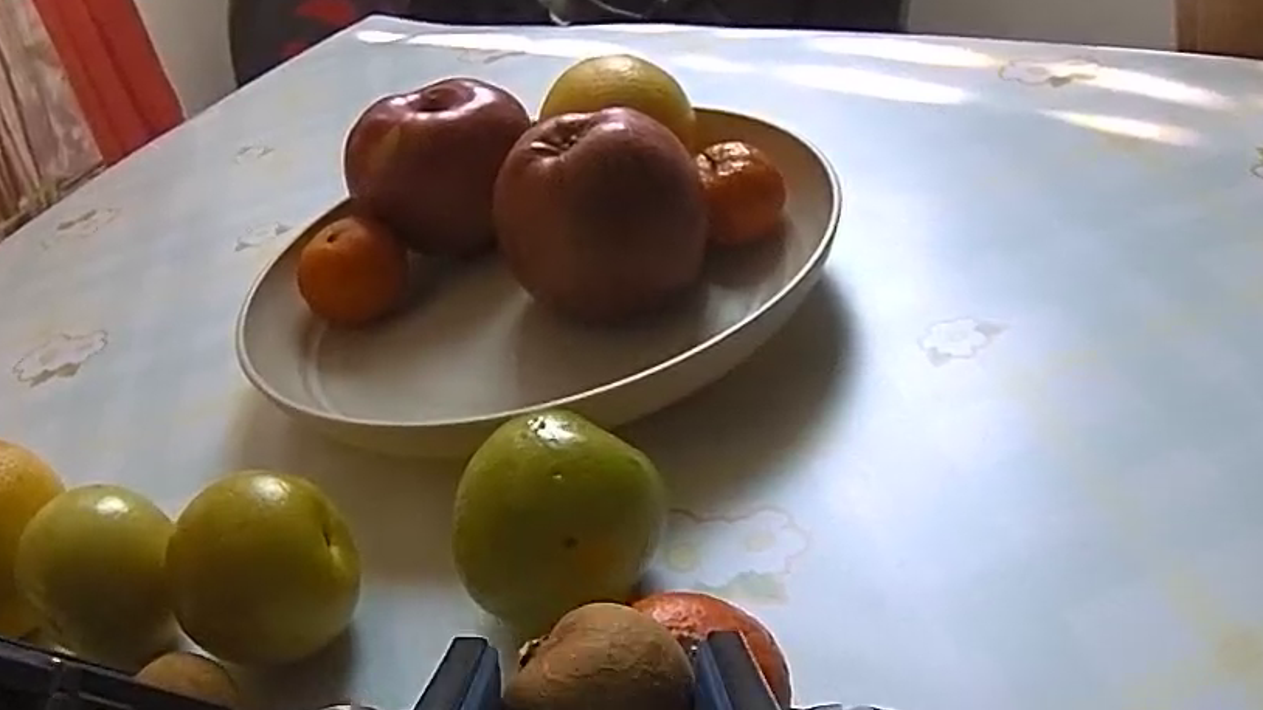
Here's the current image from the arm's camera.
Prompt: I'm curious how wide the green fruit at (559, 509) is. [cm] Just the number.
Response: 4.4

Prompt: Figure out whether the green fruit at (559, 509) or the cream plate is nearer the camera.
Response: green fruit

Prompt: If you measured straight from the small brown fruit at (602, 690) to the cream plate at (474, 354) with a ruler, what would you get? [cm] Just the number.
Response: 23.6

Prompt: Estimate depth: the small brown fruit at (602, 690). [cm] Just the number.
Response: 13.5

